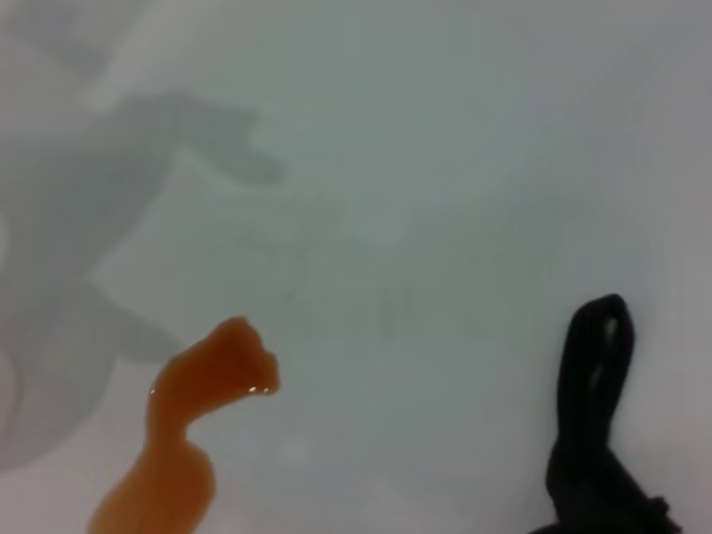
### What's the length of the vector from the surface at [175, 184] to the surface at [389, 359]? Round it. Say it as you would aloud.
Eleven centimetres

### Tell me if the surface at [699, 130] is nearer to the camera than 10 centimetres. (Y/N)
N

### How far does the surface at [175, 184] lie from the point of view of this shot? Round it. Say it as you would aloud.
Thirty-one centimetres

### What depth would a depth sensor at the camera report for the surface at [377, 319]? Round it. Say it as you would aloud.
Twenty-seven centimetres

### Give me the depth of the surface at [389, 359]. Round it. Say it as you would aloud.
Twenty-seven centimetres

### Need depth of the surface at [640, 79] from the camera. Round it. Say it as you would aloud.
Thirty centimetres

